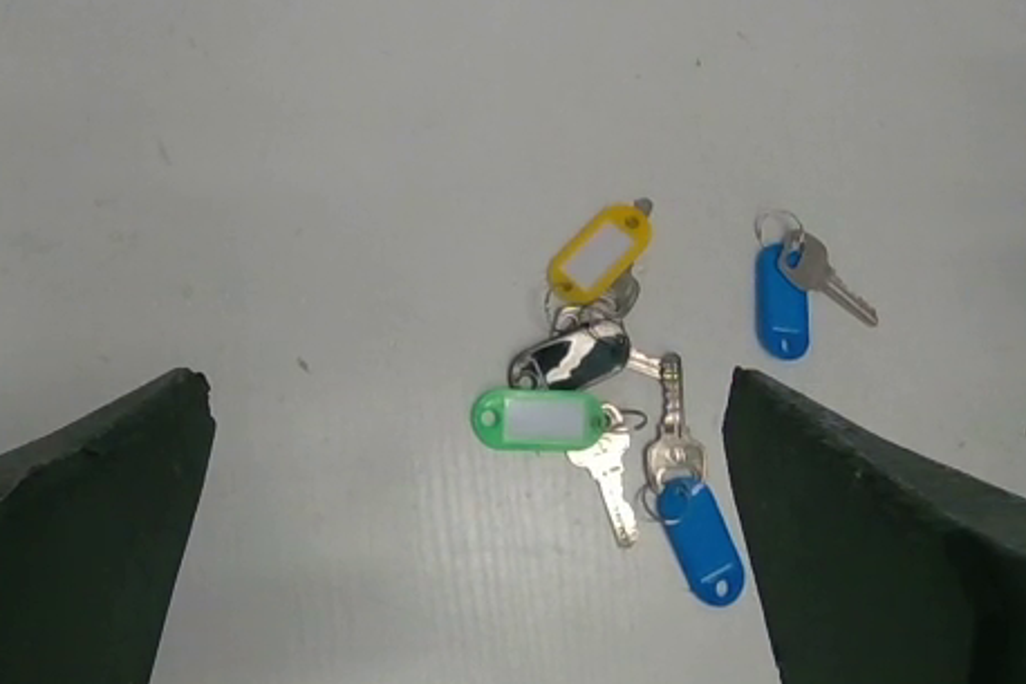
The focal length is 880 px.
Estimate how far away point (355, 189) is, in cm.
32.5
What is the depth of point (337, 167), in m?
0.326
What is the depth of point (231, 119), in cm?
32.0
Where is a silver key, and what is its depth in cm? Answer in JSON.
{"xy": [814, 274], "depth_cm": 35.9}
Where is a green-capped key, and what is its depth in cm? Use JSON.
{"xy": [516, 420], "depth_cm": 31.4}
